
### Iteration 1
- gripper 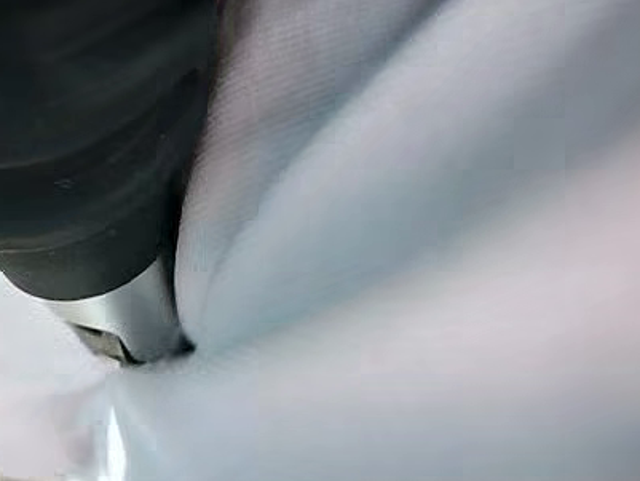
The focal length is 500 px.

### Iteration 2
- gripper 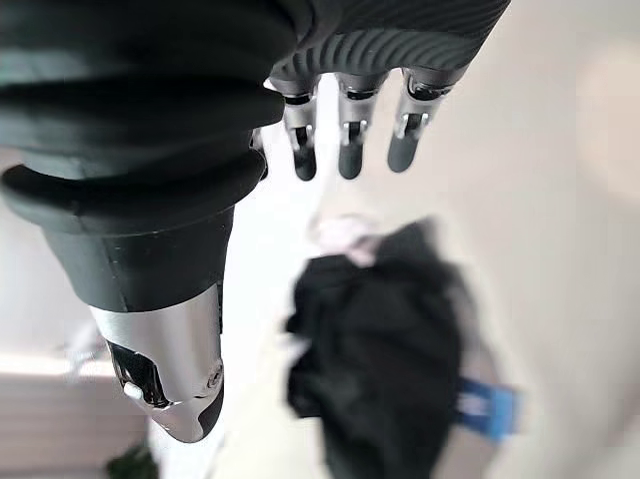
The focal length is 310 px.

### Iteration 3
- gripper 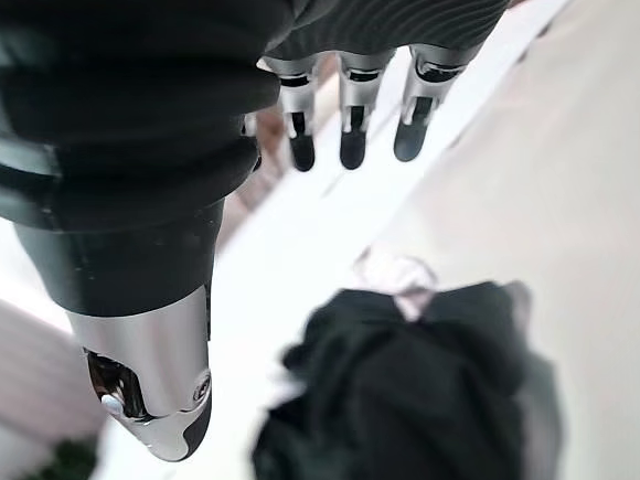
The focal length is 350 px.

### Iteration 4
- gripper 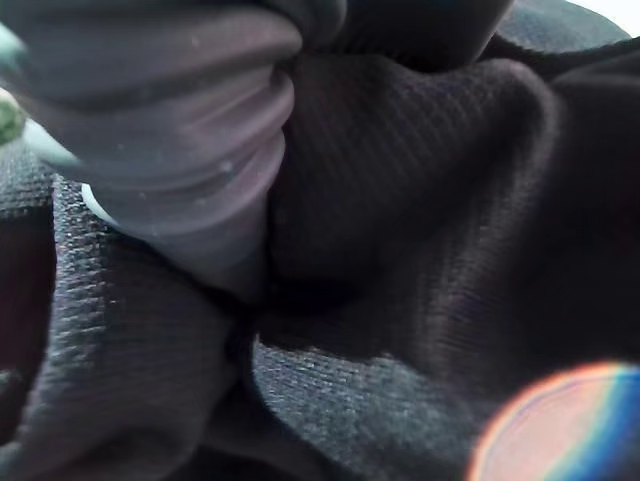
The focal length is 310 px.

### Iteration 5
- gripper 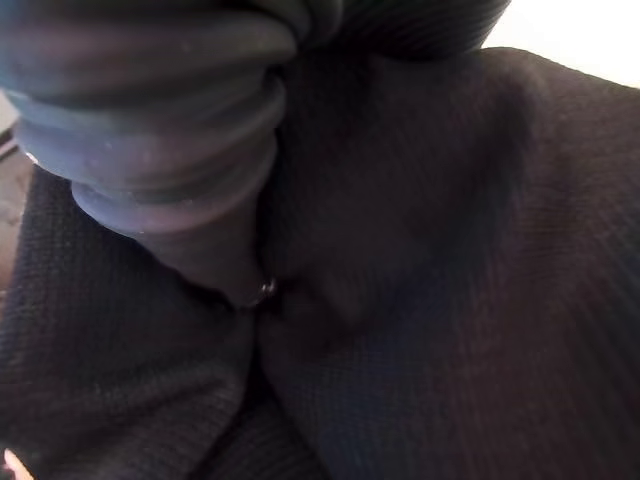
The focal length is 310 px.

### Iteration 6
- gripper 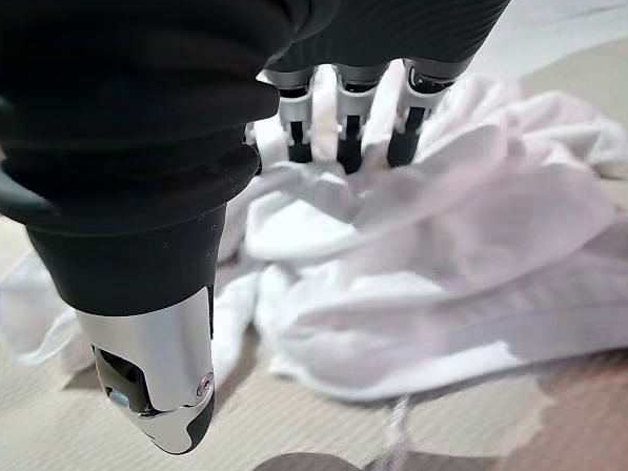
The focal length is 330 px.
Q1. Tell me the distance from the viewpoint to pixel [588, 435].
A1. roughly 0.085m

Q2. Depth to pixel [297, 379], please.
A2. roughly 0.112m

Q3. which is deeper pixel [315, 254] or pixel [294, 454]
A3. pixel [315, 254]

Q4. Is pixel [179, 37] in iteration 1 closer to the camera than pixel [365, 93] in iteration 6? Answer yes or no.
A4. yes

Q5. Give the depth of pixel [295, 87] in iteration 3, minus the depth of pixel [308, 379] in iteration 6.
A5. 0.026m

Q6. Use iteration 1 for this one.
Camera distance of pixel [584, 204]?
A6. roughly 0.081m

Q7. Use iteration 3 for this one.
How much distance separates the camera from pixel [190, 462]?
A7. roughly 0.531m

